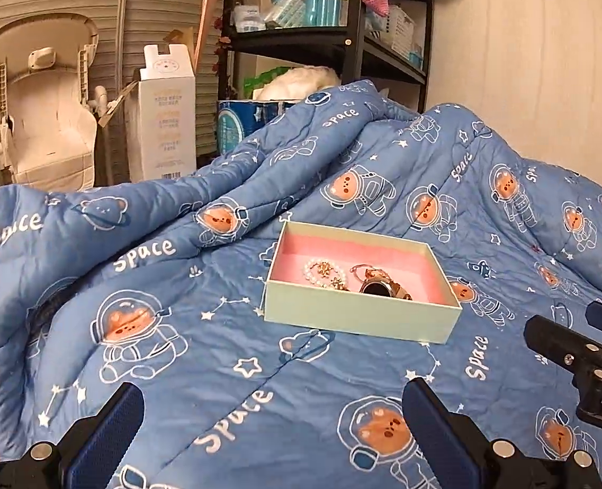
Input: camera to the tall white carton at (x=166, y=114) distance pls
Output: 569 mm.
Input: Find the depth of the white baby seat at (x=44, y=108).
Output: 907 mm.
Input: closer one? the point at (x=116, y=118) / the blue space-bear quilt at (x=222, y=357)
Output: The blue space-bear quilt at (x=222, y=357).
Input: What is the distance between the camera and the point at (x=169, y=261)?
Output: 348 mm.
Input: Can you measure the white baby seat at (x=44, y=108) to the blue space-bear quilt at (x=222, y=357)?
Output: 1316 mm.
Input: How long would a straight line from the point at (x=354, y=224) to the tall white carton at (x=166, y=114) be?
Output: 418 mm.
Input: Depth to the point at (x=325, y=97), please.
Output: 608 mm.
